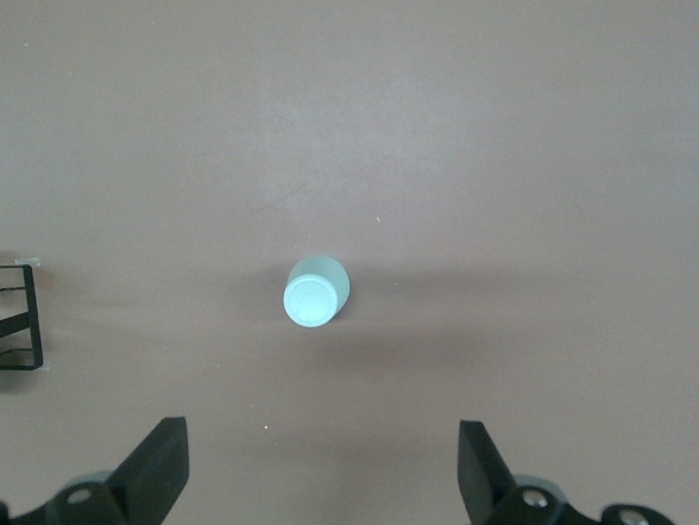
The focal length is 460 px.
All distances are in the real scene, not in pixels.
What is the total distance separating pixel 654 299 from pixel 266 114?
1.676ft

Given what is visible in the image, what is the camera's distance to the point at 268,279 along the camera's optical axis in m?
0.560

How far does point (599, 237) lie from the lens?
0.536 metres

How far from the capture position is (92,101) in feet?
1.764

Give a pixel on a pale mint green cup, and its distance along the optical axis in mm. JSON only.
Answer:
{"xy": [315, 291], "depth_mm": 472}

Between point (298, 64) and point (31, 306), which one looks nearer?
point (298, 64)

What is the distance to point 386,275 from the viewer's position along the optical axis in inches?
21.77

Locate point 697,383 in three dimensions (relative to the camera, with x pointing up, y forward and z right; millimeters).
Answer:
(-151, 556, 432)

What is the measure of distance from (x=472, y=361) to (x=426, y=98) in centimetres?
31.8

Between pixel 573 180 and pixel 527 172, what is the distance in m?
0.055

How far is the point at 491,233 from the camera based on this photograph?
1.773ft

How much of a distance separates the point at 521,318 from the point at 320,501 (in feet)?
1.152

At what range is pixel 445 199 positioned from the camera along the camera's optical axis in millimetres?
537

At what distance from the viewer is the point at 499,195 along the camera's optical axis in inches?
21.01

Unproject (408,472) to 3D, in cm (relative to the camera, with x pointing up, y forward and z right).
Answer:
(-27.0, 58.9, 7.6)

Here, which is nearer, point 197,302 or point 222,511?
point 197,302

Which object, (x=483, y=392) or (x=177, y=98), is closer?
(x=177, y=98)

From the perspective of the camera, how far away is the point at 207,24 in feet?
1.705
